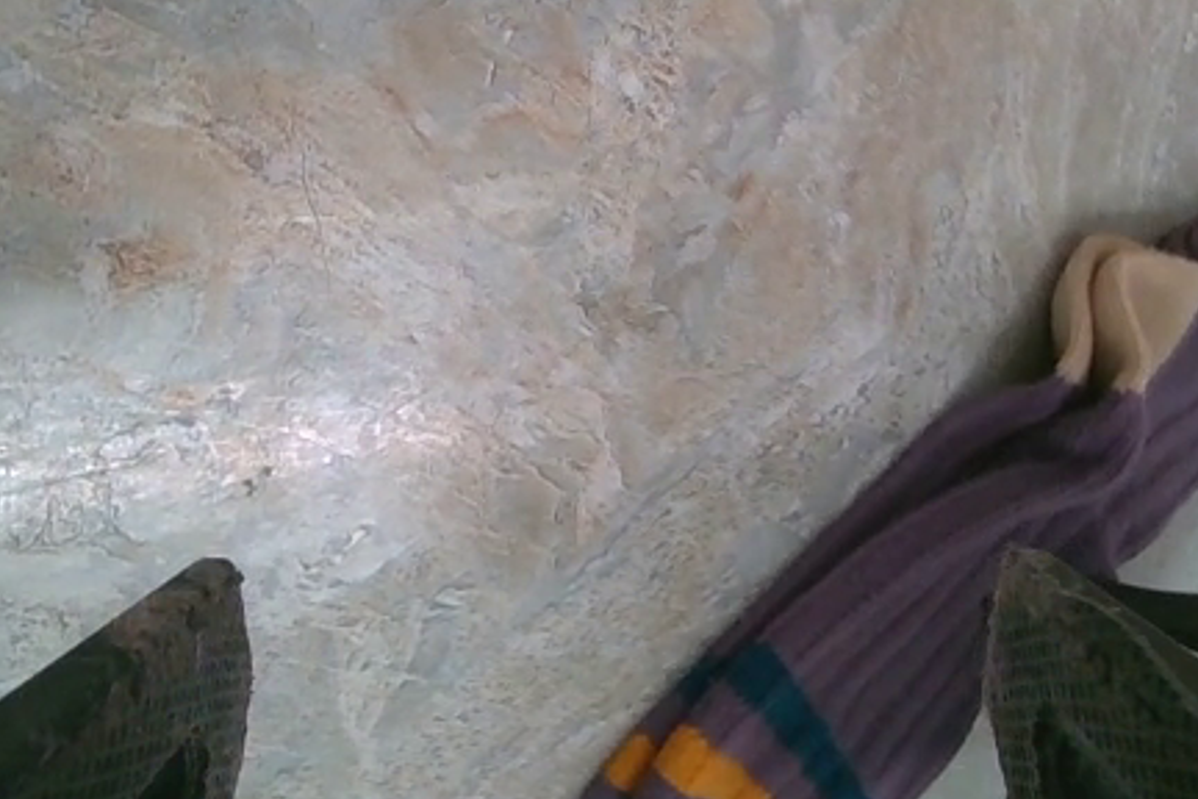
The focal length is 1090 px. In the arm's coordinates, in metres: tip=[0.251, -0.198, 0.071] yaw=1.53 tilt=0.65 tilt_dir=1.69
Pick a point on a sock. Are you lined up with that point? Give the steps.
Sock: at (766, 778)
Going straight down, the gripper lands at: (328, 347)
Offset right in the picture ≈ 0.074 m
Offset up in the picture ≈ -0.114 m
Picture right, in the arm's axes = (cos(yaw), sin(yaw)) = (cos(1.53), sin(1.53)) = (0.041, 0.999)
Picture up, in the arm's axes = (-sin(yaw), cos(yaw)) = (-0.999, 0.041)
Move = offset right × picture right + offset up × picture up = 0.074 × (0.041, 0.999) + (-0.114) × (-0.999, 0.041) = (0.117, 0.069) m
New position = tip + move = (0.251, -0.198) + (0.117, 0.069) = (0.368, -0.129) m
Distance to move = √(0.117² + 0.069²) = 0.136 m
Lined up (within 0.02 m)? 0.136 ≥ 0.02, so no
